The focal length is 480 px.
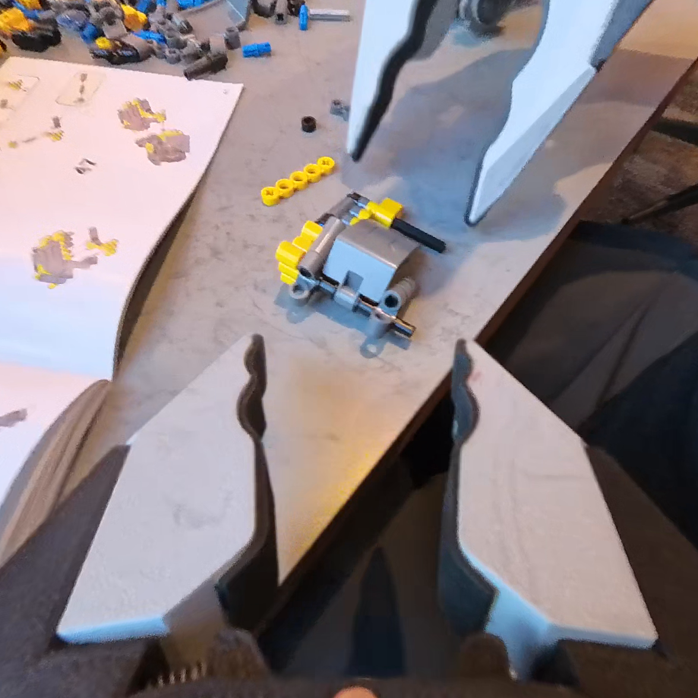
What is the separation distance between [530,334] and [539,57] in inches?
6.79

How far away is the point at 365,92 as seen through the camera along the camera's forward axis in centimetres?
20.1

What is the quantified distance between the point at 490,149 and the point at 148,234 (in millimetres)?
135

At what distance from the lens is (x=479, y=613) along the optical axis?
2.66 inches

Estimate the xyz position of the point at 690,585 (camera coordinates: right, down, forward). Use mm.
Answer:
(48, 33, 63)

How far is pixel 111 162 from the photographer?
0.748ft

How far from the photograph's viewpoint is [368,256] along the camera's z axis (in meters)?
0.17

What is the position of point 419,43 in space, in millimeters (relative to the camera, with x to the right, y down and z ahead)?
(28, -119, 197)

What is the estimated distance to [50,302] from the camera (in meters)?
0.17

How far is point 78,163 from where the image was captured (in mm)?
226

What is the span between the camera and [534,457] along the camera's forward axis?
0.284 ft

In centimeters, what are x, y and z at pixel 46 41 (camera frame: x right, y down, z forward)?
(-16.4, -16.5, 27.9)

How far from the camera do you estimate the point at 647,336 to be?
288mm

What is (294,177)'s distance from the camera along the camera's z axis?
22.6 centimetres
